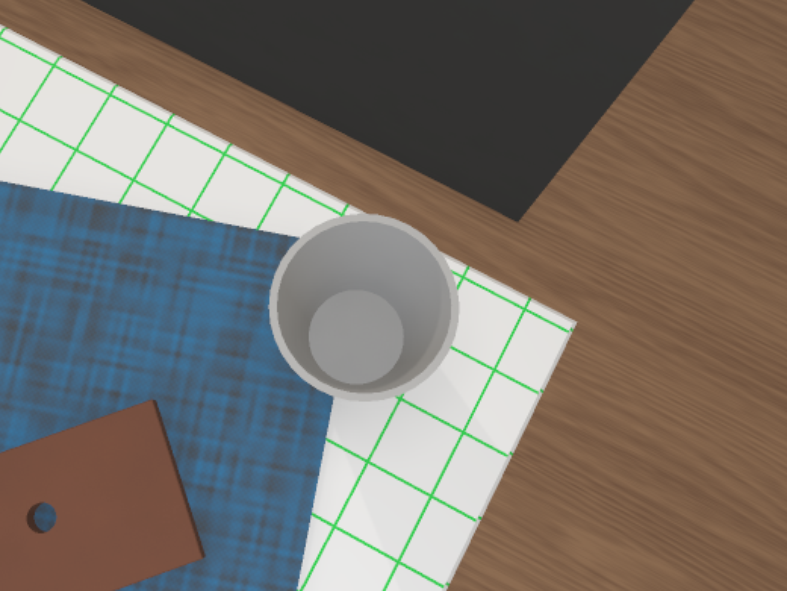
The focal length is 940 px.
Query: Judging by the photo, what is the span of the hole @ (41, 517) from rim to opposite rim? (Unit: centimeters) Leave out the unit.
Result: 1.3
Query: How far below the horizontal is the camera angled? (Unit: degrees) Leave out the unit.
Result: 79
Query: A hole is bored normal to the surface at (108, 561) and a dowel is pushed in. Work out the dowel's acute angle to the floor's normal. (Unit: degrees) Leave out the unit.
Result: 0
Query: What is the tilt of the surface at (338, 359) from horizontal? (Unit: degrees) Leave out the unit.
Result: 0
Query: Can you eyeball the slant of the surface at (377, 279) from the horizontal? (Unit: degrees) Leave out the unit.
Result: 83
